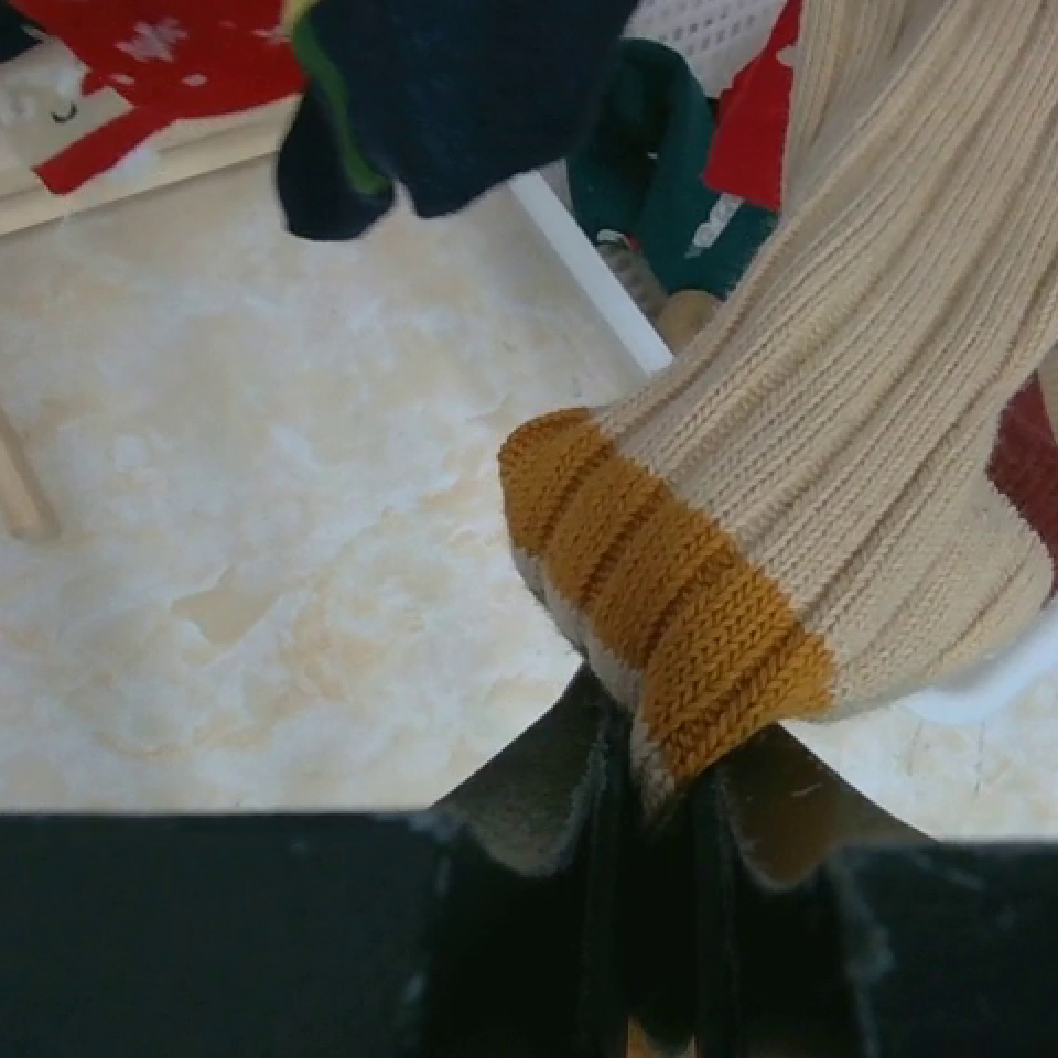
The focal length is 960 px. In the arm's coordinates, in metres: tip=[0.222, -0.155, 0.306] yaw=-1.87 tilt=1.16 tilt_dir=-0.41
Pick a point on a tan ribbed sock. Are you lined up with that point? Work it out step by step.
Tan ribbed sock: pixel (902, 375)
Where the gripper would land if lowered vertically: (661, 652)
Error right in the image ≈ 0.012 m
Error up in the image ≈ 0.023 m
Image right, in the arm's axes = (cos(yaw), sin(yaw)) = (cos(-1.87), sin(-1.87)) = (-0.295, -0.956)
Image up, in the arm's axes = (-sin(yaw), cos(yaw)) = (0.956, -0.295)
Move = error right × image right + error up × image up = 0.012 × (-0.295, -0.956) + 0.023 × (0.956, -0.295) = (0.018, -0.018) m
Target = tip + move = (0.222, -0.155) + (0.018, -0.018) = (0.240, -0.173) m
Distance to move = √(0.018² + (-0.018)²) = 0.025 m
Lined up (within 0.02 m)? 0.025 ≥ 0.02, so no
